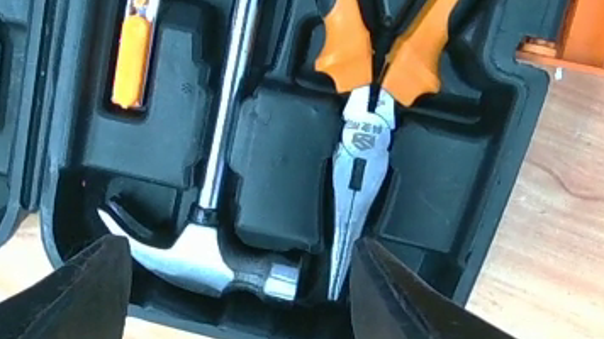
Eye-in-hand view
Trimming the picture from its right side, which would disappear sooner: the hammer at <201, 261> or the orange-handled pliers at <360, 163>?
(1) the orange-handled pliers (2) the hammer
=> 1
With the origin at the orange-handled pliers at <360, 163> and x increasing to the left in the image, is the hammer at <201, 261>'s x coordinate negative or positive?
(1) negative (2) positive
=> 2
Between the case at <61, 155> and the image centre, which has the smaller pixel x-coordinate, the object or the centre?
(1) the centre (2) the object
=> 2
